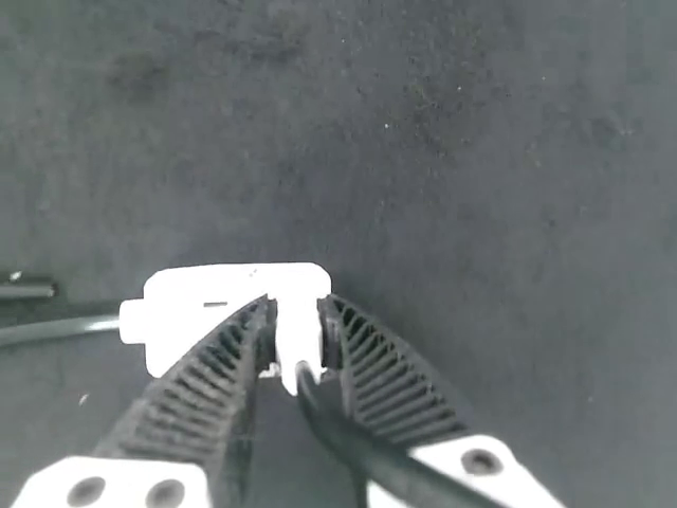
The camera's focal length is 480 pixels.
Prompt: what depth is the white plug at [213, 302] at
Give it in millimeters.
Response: The camera is separated from the white plug at [213, 302] by 128 mm.

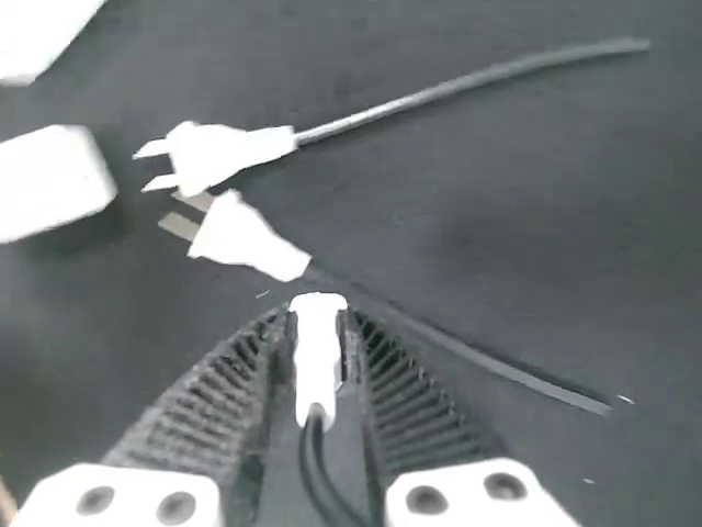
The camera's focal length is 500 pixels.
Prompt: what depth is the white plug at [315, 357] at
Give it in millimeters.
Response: The camera is separated from the white plug at [315, 357] by 120 mm.

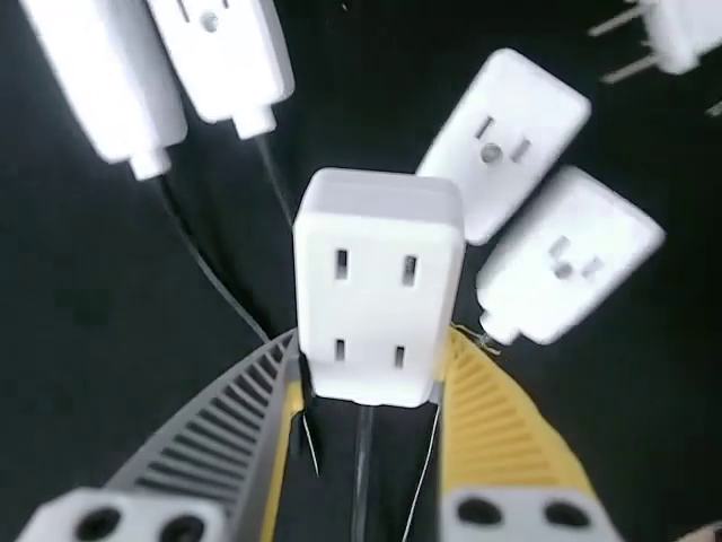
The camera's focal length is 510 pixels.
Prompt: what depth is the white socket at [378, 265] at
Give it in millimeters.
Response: The camera is separated from the white socket at [378, 265] by 100 mm.

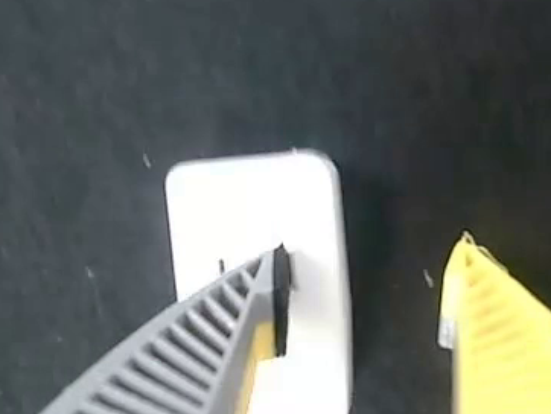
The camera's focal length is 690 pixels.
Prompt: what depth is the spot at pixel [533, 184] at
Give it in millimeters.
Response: The camera is separated from the spot at pixel [533, 184] by 126 mm.

